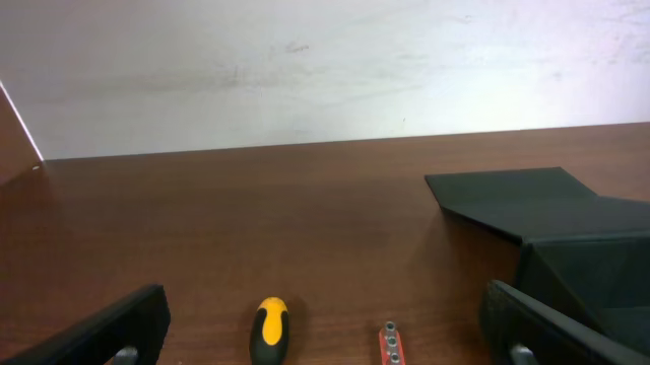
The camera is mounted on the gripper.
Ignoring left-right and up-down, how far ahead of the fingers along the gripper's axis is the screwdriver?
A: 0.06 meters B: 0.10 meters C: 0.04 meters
B

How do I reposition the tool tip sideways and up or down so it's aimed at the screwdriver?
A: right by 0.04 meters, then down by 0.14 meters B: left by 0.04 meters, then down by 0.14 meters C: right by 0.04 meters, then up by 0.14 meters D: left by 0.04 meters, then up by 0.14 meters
B

